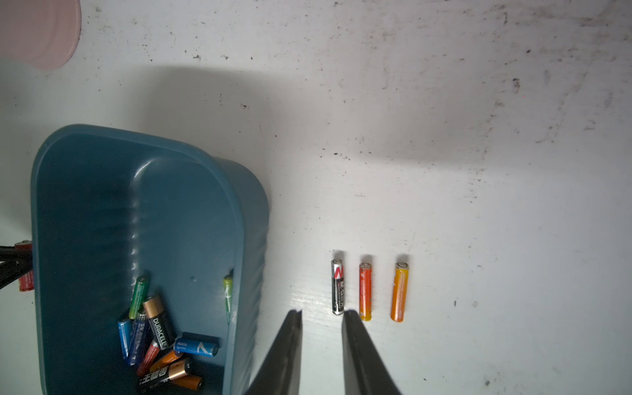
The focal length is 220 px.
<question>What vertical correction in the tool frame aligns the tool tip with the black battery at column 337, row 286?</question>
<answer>down by 2.1 inches</answer>
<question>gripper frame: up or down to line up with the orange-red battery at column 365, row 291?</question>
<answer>down</answer>
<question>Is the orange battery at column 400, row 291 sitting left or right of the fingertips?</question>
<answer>right</answer>
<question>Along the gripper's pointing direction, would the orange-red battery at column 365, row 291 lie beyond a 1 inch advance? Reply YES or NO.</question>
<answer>YES</answer>
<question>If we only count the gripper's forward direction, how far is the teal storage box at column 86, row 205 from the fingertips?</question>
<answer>3.8 inches</answer>
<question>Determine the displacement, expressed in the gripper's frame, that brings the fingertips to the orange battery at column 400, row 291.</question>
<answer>right by 2.5 inches, then down by 2.0 inches, then forward by 2.4 inches</answer>
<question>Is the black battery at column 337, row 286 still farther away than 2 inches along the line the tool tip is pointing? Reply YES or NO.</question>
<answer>YES</answer>
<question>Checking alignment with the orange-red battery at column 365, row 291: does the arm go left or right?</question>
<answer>right</answer>
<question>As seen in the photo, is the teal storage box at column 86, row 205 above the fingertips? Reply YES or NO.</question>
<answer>YES</answer>
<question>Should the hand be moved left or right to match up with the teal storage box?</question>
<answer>left</answer>
